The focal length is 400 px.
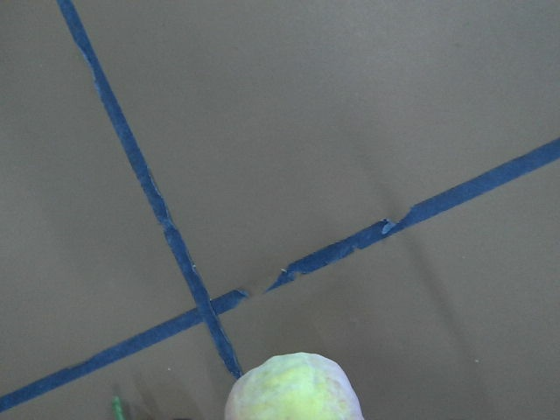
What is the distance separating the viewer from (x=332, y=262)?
242 millimetres

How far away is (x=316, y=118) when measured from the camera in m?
0.243

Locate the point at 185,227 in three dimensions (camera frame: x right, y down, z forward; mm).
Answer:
(-62, 12, 260)

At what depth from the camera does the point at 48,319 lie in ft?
0.916

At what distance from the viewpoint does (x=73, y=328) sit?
10.85 inches

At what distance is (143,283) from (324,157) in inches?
5.61

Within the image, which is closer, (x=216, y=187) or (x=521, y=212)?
(x=521, y=212)

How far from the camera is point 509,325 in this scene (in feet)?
0.733

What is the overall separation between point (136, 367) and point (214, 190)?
128 mm

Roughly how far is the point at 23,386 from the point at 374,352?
24.4cm

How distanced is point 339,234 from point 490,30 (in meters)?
0.141

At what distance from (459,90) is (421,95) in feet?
0.068

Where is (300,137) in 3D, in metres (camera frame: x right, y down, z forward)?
(0.012, -0.043, 0.245)

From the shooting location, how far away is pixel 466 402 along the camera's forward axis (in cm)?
22.8

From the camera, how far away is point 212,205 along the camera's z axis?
0.256 metres

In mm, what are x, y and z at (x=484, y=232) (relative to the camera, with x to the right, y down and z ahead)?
(113, 13, 226)

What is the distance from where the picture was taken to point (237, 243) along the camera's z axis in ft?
0.831

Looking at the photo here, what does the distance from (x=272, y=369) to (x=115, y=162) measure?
0.549ft

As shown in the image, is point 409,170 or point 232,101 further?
point 232,101

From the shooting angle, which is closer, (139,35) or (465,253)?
(465,253)

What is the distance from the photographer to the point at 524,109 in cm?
22.1
